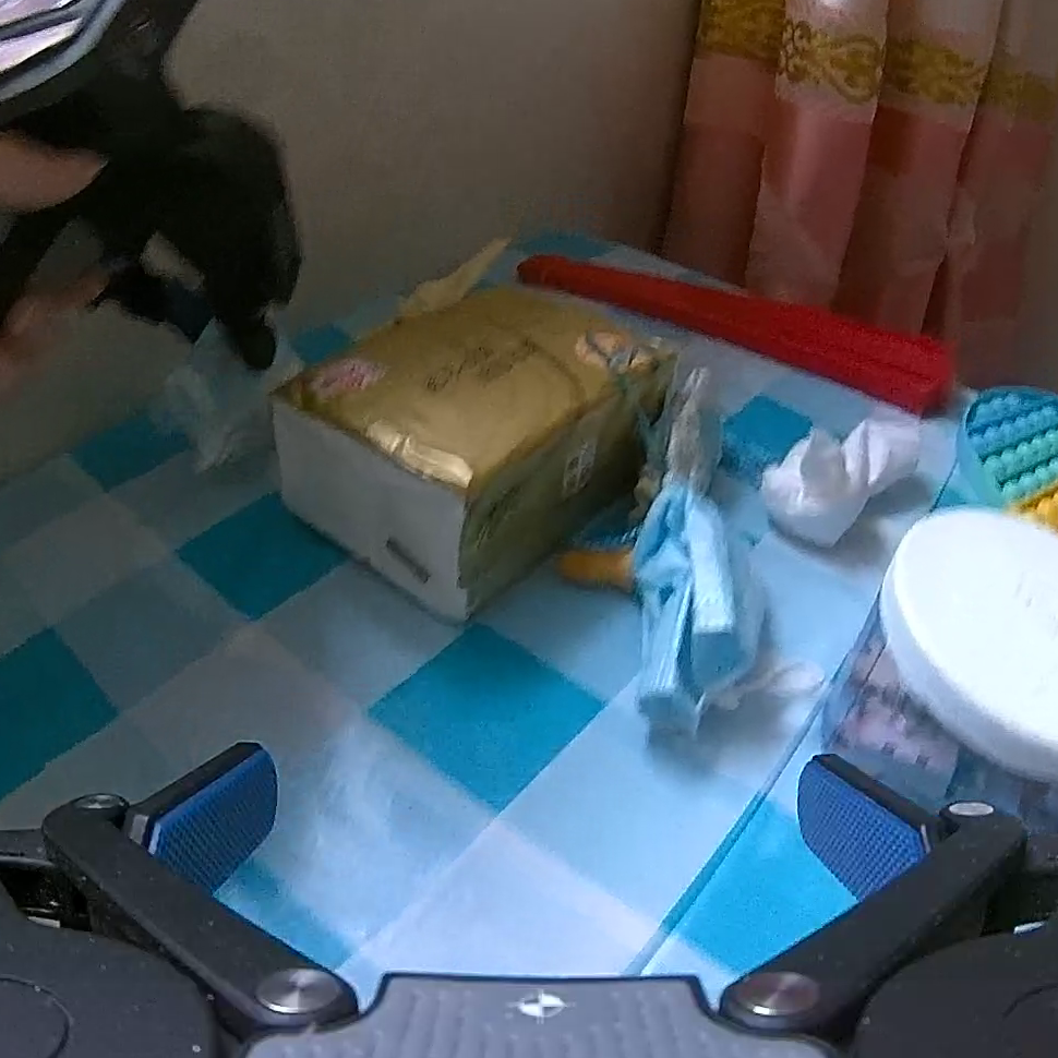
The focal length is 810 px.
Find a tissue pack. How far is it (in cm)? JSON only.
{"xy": [449, 447], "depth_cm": 25.3}
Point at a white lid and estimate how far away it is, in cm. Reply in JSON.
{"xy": [1037, 659], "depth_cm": 19.2}
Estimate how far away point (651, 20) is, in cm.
53.2
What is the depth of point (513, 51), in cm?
44.4
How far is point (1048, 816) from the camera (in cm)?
19.1
